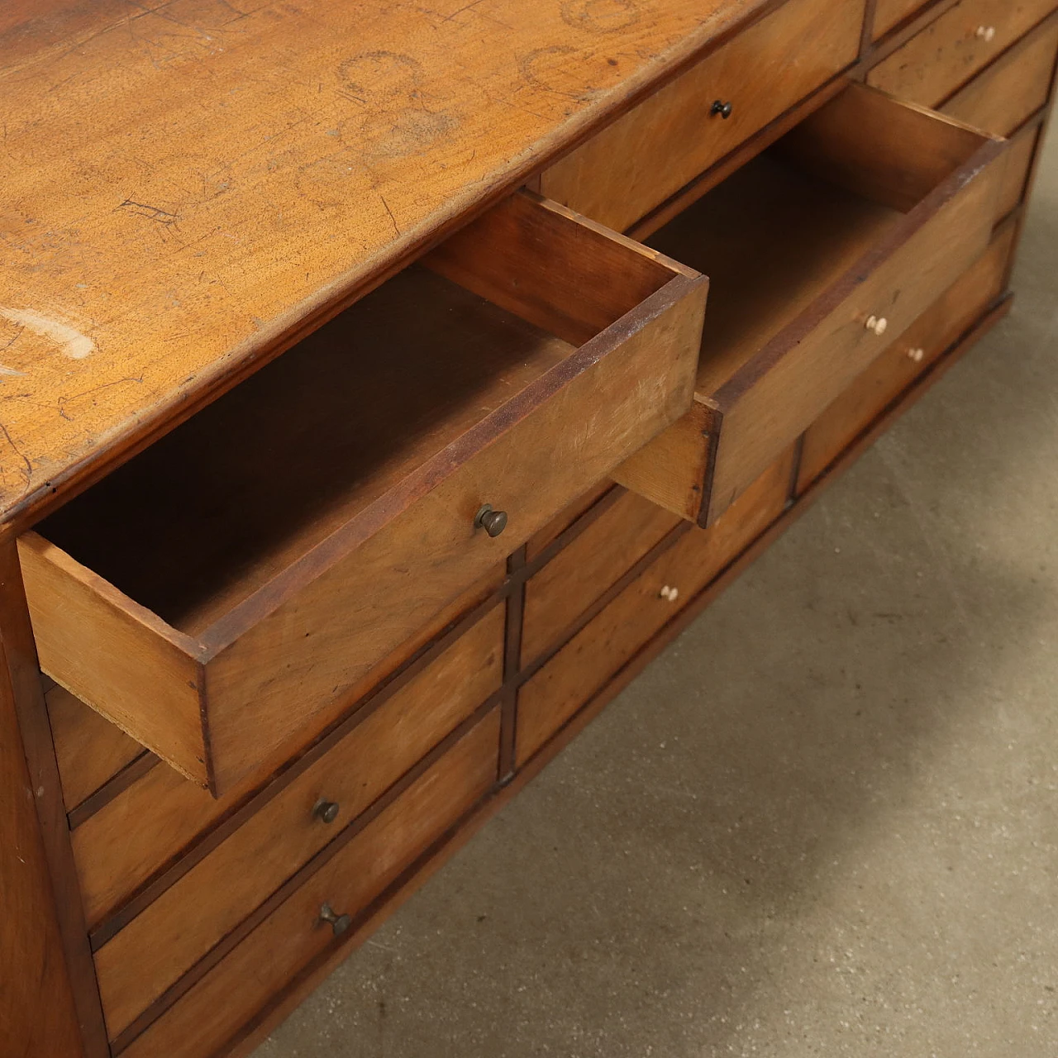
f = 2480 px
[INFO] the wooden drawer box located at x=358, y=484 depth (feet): 5.0
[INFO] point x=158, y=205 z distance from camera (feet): 4.7
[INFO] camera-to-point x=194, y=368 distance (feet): 4.4
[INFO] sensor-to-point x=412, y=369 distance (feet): 5.2
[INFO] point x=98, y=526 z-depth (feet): 4.8
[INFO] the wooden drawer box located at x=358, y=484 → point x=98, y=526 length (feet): 0.5
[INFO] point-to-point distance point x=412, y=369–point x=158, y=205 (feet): 0.8
